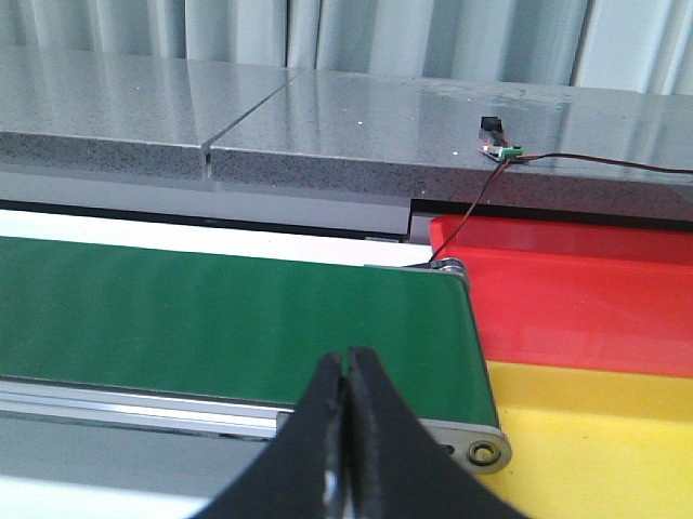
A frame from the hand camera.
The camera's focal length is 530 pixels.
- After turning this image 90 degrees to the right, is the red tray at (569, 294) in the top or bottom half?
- bottom
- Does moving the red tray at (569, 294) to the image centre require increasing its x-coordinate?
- no
